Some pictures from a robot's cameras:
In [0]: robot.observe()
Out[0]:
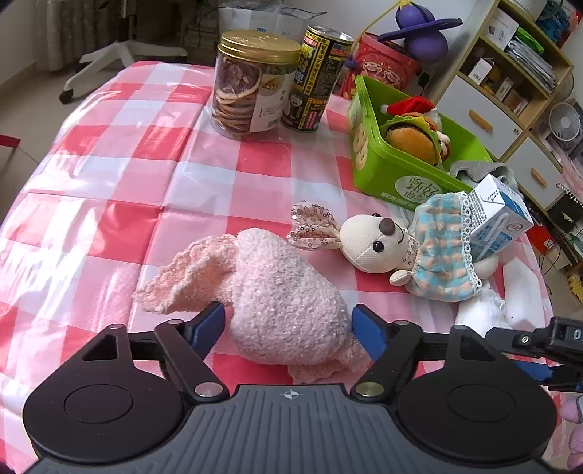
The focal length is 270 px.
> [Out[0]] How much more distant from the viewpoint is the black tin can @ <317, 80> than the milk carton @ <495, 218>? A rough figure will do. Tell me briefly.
Just about 0.07 metres.
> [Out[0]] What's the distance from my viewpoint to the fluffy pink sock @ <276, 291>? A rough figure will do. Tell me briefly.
Somewhere near 0.14 metres.
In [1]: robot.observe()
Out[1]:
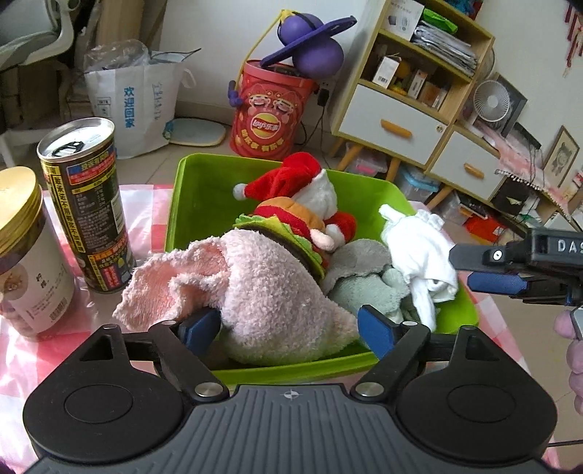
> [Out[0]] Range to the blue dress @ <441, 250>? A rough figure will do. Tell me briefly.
Its depth is about 0.21 metres.
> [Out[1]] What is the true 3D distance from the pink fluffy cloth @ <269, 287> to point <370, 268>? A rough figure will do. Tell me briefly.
Straight line: 0.11 metres.
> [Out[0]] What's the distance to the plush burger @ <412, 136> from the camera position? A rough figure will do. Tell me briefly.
It's roughly 0.27 metres from the lens.
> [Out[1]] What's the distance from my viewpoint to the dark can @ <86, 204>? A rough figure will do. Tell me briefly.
Its depth is about 0.13 metres.
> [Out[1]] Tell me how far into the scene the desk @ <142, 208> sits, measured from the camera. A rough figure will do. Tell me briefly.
Around 0.26 metres.
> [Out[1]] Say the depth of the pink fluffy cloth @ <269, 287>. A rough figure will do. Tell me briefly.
0.13 metres.
